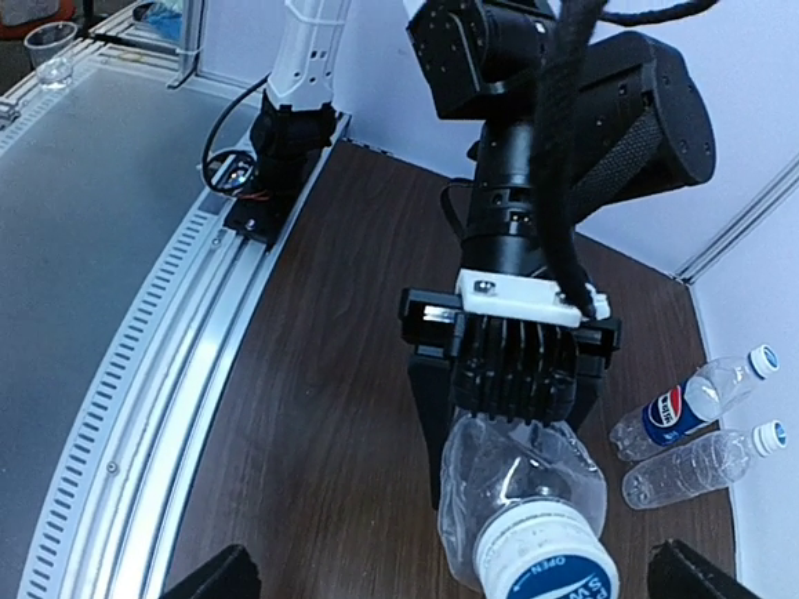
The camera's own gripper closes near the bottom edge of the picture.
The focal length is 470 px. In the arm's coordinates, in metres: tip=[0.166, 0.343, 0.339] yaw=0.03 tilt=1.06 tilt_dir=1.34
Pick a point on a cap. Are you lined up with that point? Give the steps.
Cap: pixel (547, 590)
Going straight down, the gripper lands at: (297, 593)
Error right in the picture ≈ 0.017 m
Error up in the picture ≈ -0.004 m
Picture right, in the arm's axes = (cos(yaw), sin(yaw)) = (cos(0.03), sin(0.03)) = (1.000, 0.030)
Picture up, in the arm's axes = (-sin(yaw), cos(yaw)) = (-0.030, 1.000)
Move = error right * picture right + error up * picture up = 0.017 * (1.000, 0.030) + (-0.004) * (-0.030, 1.000) = (0.017, -0.003) m
Target = tip + move = (0.166, 0.343) + (0.017, -0.003) = (0.183, 0.340) m
Distance to move = sqrt(0.017^2 + (-0.003)^2) = 0.017 m
Lined up (within 0.02 m)? 0.017 < 0.02, so yes
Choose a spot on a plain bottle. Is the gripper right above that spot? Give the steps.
Plain bottle: pixel (697, 468)
Going straight down, the gripper lands at: (297, 593)
Error right in the picture ≈ 0.371 m
Error up in the picture ≈ 0.109 m
Picture right, in the arm's axes = (cos(yaw), sin(yaw)) = (cos(0.03), sin(0.03)) = (1.000, 0.030)
Picture up, in the arm's axes = (-sin(yaw), cos(yaw)) = (-0.030, 1.000)
Move = error right * picture right + error up * picture up = 0.371 * (1.000, 0.030) + 0.109 * (-0.030, 1.000) = (0.368, 0.120) m
Target = tip + move = (0.166, 0.343) + (0.368, 0.120) = (0.534, 0.463) m
Distance to move = sqrt(0.368^2 + 0.120^2) = 0.387 m
Lined up (within 0.02 m)? 0.387 >= 0.02, so no
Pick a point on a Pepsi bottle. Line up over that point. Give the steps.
Pepsi bottle: pixel (686, 406)
Going straight down, the gripper lands at: (297, 593)
Error right in the picture ≈ 0.358 m
Error up in the picture ≈ 0.174 m
Picture right, in the arm's axes = (cos(yaw), sin(yaw)) = (cos(0.03), sin(0.03)) = (1.000, 0.030)
Picture up, in the arm's axes = (-sin(yaw), cos(yaw)) = (-0.030, 1.000)
Move = error right * picture right + error up * picture up = 0.358 * (1.000, 0.030) + 0.174 * (-0.030, 1.000) = (0.353, 0.185) m
Target = tip + move = (0.166, 0.343) + (0.353, 0.185) = (0.519, 0.528) m
Distance to move = sqrt(0.353^2 + 0.185^2) = 0.399 m
Already lined up (within 0.02 m)? 0.399 >= 0.02, so no
